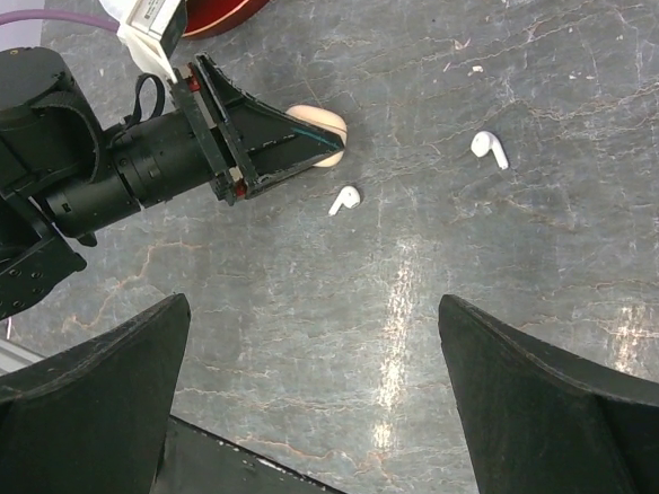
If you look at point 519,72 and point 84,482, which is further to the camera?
point 519,72

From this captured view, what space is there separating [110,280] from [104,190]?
0.876 feet

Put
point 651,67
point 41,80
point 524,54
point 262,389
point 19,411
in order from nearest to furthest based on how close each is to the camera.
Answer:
point 19,411
point 41,80
point 651,67
point 524,54
point 262,389

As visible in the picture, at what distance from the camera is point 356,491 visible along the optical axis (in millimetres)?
363

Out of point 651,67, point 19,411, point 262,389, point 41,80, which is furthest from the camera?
point 262,389

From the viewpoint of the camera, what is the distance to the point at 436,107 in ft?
1.124

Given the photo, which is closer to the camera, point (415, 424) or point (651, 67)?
point (651, 67)

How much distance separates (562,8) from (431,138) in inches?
4.78

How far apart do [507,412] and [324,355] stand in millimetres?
292

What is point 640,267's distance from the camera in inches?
11.04

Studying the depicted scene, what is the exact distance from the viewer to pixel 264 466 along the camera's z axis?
403 millimetres

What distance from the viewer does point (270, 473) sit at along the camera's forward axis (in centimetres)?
40.0

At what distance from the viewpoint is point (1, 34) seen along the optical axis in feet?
2.035

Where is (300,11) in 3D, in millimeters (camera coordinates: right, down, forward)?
(-27, -218, 403)

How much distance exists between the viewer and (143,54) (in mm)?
308

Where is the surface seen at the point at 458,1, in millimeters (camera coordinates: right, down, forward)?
(99, -189, 337)

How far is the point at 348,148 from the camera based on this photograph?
37.6 centimetres

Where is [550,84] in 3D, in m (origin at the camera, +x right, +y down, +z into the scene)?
(0.153, -0.113, 0.307)

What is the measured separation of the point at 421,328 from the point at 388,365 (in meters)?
0.041

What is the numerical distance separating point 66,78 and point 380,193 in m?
0.231

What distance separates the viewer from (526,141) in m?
0.313

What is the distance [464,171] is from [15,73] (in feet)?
0.956
